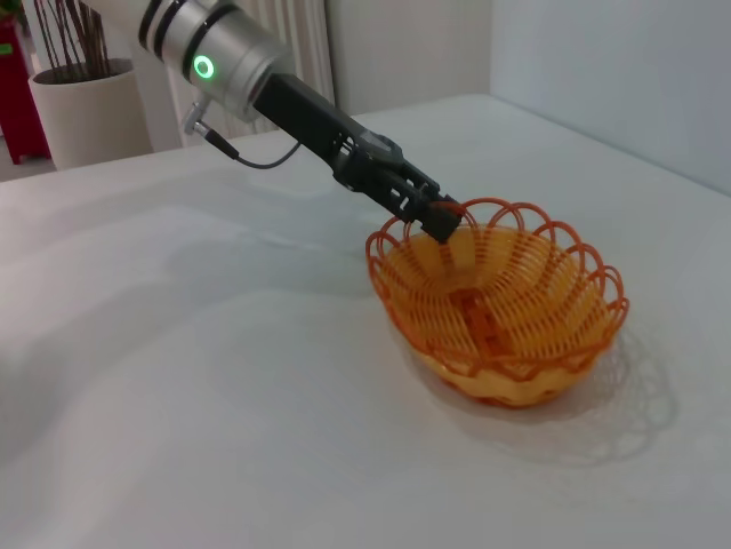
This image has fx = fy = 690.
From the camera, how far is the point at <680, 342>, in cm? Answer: Roughly 38.2 centimetres.
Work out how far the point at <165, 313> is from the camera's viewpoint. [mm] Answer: Roughly 451 millimetres.
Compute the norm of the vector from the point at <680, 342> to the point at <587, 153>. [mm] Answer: Roughly 307 millimetres in a straight line.
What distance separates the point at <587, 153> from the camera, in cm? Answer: Close to 64.8 centimetres.
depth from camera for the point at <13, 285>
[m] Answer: 0.502 metres, roughly.
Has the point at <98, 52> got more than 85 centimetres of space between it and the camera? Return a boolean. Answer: true
